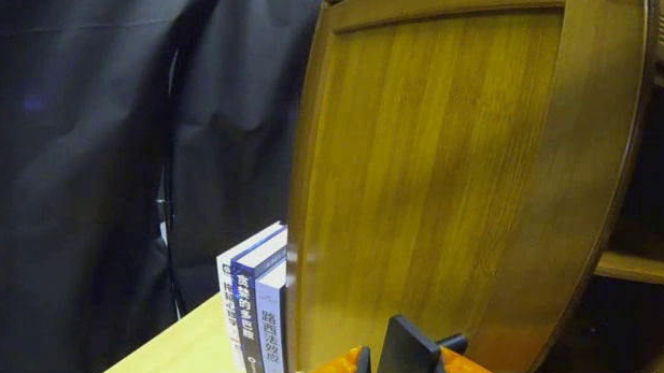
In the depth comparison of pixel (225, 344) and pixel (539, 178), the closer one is pixel (539, 178).
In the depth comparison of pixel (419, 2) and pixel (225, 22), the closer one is pixel (419, 2).
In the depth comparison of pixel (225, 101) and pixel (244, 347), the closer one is pixel (244, 347).
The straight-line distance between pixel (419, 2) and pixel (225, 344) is 61.7 centimetres.
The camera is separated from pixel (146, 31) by 47.7 centimetres.
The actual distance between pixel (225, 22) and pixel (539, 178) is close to 68.7 centimetres.
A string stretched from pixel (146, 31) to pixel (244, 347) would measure 59.8 centimetres.
